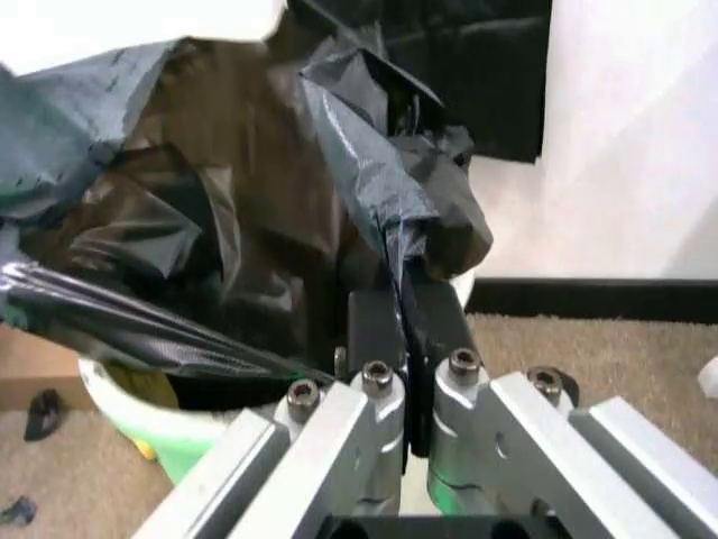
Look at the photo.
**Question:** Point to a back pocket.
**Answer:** The camera can't see the back pocket from here.

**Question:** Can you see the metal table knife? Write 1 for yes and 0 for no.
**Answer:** 0

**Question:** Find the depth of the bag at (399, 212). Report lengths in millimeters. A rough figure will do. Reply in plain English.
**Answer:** Depth: 115 mm.

